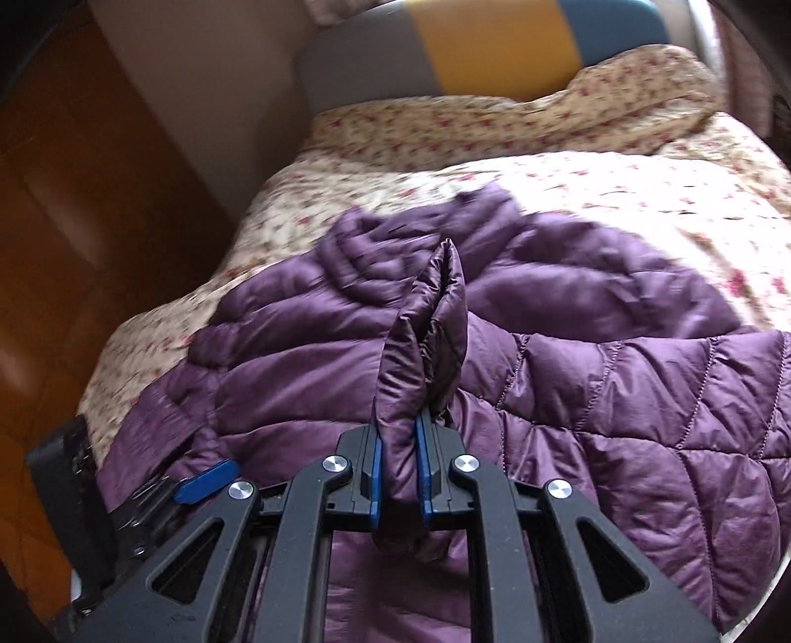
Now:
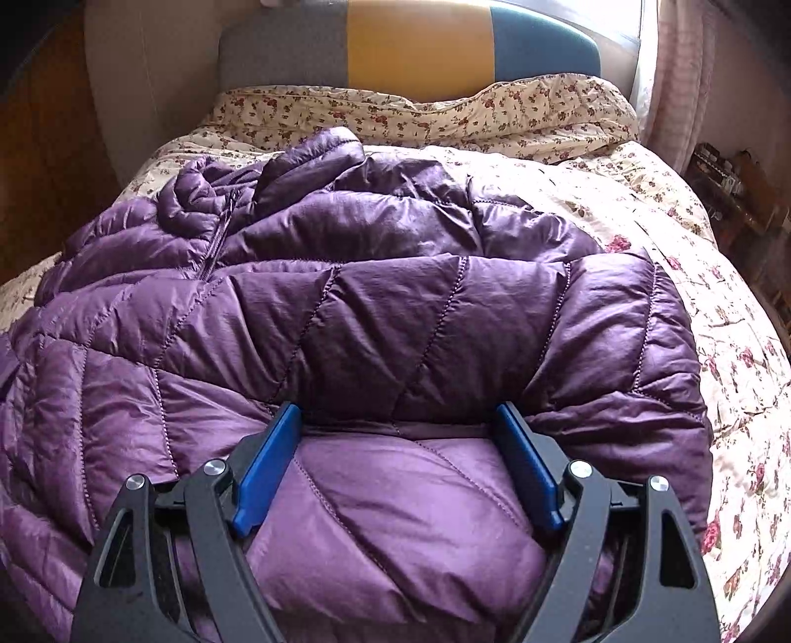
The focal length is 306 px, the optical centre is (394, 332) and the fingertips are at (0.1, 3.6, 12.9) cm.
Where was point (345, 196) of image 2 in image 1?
[530, 272]
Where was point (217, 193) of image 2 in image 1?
[387, 255]
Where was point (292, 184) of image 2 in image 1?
[471, 255]
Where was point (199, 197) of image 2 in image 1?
[372, 263]
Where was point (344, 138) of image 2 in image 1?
[499, 198]
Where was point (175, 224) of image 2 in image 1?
[355, 293]
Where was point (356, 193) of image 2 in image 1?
[535, 266]
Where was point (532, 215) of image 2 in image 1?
[676, 278]
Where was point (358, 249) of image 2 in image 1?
[553, 327]
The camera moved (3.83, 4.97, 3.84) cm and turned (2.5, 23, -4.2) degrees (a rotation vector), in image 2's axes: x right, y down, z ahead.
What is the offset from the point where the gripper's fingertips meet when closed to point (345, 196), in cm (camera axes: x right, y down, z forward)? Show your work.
Same point in image 1: (530, 272)
Lens distortion: too large to triangulate
Depth ≈ 15.4 cm
Right of the camera ≈ -2.7 cm
Down from the camera ≈ -7.5 cm
From the fingertips = (right, down, depth) - fingertips = (-2.7, -7.5, 15.4) - (0.1, 3.6, 12.9) = (-2.8, -11.1, 2.5) cm
Between the fingers? no
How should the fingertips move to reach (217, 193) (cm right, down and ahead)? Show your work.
Same point in image 1: (387, 255)
Lens distortion: too large to triangulate
Depth ≈ 18.7 cm
Right of the camera ≈ -13.5 cm
Down from the camera ≈ -10.6 cm
From the fingertips = (right, down, depth) - fingertips = (-13.5, -10.6, 18.7) - (0.1, 3.6, 12.9) = (-13.6, -14.2, 5.8) cm
Between the fingers? no
